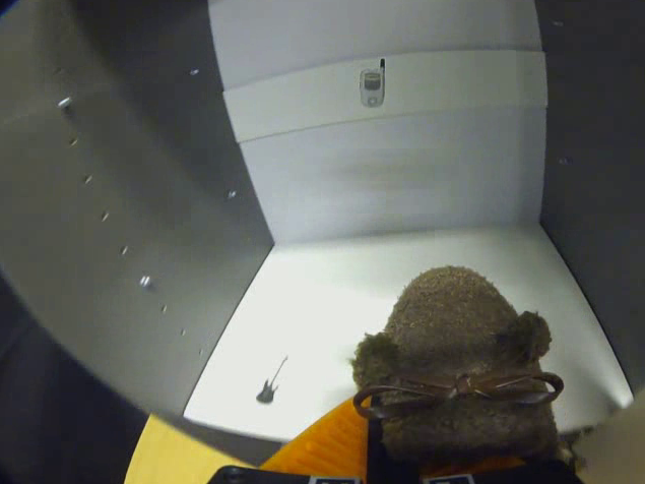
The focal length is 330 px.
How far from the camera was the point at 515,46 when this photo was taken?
0.230 metres

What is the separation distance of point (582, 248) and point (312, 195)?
297mm

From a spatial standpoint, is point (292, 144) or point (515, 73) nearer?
point (515, 73)

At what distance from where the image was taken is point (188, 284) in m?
0.274

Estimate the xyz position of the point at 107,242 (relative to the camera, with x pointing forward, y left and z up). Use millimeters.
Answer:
(194, 150, 1)

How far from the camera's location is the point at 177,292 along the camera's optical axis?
0.258m

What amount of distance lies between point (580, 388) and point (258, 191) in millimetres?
402

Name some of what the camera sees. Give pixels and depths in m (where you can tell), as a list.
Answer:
- fuzzy brown shoe [457, 350]
- white shoe cabinet [386, 177]: 0.356 m

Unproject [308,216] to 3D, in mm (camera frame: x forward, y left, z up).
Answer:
(409, 18, 36)

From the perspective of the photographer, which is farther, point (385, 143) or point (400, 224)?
point (400, 224)

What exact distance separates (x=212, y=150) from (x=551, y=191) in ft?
1.179

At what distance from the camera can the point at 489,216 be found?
0.351 m

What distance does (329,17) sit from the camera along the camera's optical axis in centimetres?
26.2

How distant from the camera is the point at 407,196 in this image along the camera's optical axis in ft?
1.195

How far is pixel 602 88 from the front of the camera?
0.144 m

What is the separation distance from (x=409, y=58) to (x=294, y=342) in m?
0.324

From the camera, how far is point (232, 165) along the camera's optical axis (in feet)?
1.177

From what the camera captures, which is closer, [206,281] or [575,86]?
[575,86]
